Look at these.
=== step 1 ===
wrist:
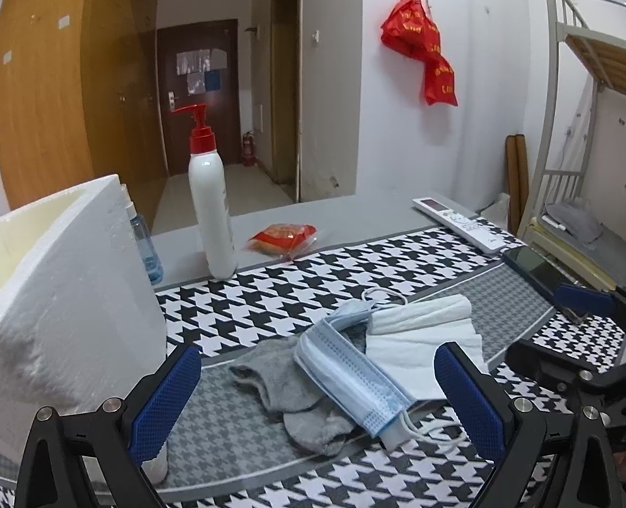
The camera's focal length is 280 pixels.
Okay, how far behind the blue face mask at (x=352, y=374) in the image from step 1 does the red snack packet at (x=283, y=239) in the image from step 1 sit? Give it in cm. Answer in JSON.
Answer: {"value_cm": 18.6}
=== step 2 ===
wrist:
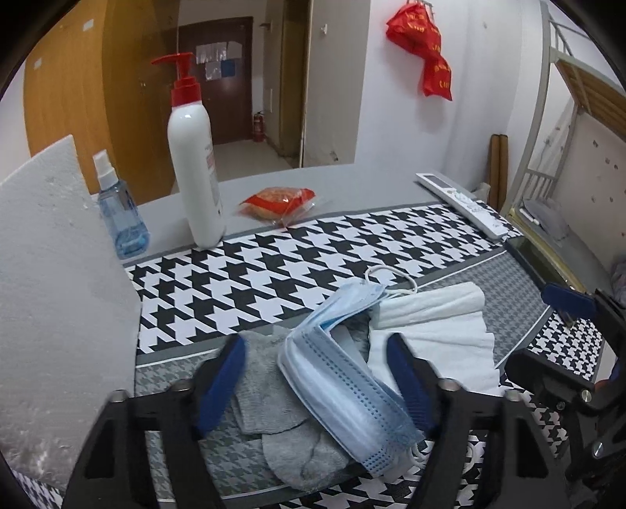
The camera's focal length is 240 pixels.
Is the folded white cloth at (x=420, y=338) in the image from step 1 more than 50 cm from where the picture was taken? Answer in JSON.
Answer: {"value": false}
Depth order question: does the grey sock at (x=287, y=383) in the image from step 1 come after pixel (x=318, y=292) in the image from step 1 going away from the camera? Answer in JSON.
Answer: {"value": false}
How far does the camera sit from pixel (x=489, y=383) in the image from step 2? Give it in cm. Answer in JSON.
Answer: {"value_cm": 13.5}
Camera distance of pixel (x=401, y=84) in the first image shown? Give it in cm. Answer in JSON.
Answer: {"value_cm": 118.5}
